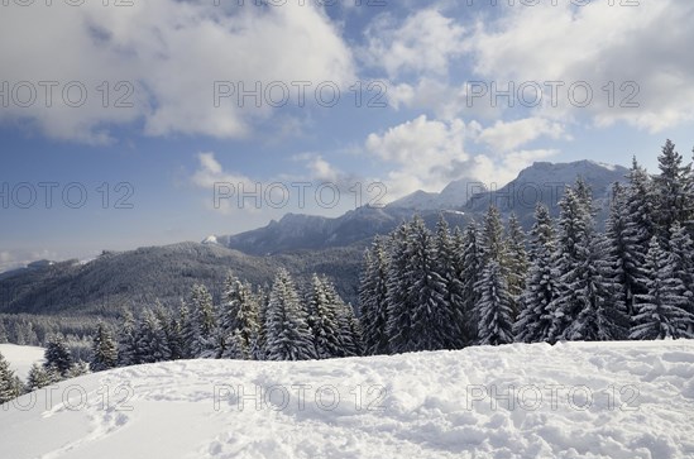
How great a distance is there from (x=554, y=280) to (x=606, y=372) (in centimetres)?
1843

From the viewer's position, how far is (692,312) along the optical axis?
22.3 m

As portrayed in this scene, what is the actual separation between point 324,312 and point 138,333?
89.6 feet

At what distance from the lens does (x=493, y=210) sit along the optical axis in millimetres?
36315

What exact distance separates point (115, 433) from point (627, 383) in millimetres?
12159

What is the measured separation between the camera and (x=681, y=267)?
74.5ft

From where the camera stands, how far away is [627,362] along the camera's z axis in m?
10.1

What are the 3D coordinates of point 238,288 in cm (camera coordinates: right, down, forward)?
(-1092, 599, 3860)

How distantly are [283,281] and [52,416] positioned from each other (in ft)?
86.2

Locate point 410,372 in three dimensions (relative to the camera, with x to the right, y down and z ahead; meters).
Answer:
(1.89, 4.28, 11.66)

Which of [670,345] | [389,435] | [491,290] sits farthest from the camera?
[491,290]

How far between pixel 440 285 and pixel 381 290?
7415 millimetres

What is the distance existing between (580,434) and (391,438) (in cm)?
362

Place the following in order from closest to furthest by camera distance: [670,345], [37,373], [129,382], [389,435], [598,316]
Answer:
[389,435], [670,345], [129,382], [598,316], [37,373]

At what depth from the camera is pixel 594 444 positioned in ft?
23.5

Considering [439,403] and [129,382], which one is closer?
[439,403]

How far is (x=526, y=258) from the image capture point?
116 feet

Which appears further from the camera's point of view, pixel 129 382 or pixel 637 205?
pixel 637 205

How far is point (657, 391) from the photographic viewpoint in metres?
8.60

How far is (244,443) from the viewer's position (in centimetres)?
844

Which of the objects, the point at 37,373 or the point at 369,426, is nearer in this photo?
the point at 369,426

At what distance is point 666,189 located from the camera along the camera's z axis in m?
26.3

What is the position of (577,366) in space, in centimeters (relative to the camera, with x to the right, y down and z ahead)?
(611, 364, 1046)
